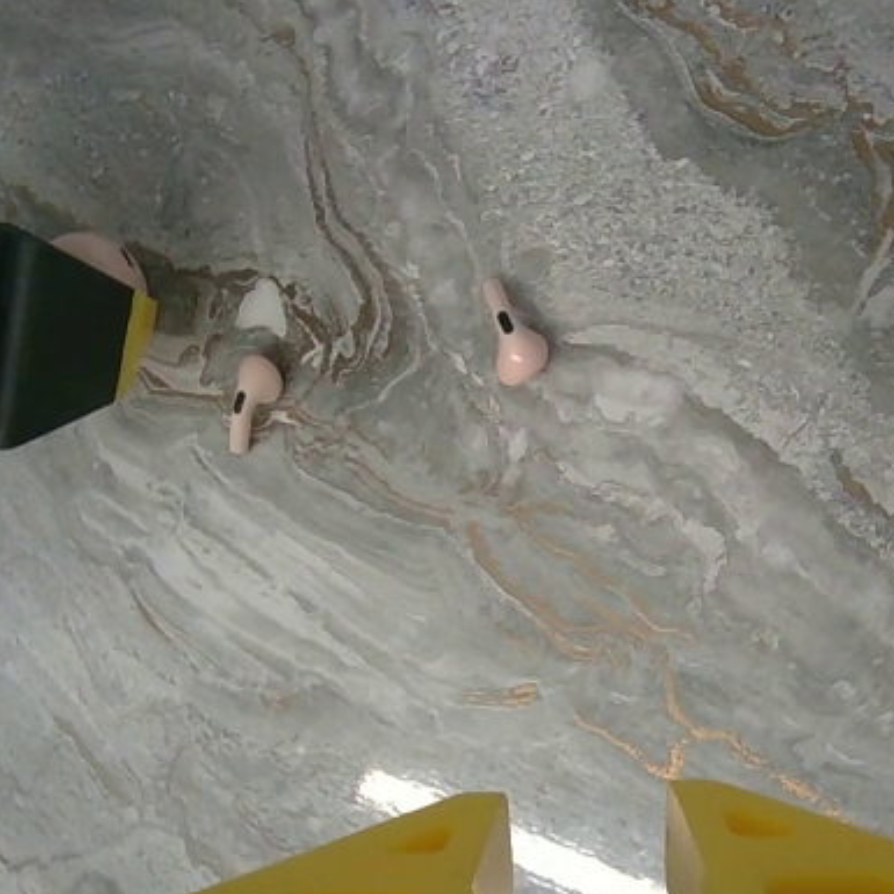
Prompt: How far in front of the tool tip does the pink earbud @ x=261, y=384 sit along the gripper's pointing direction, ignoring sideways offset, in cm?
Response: 20.1

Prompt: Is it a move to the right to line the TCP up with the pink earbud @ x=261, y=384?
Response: No.

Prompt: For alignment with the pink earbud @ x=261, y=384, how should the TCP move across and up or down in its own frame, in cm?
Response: left 9.9, down 2.1

